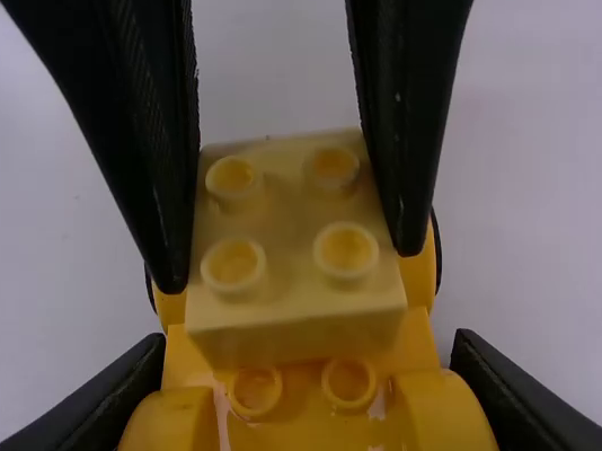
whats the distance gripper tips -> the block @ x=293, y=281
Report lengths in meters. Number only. 0.032
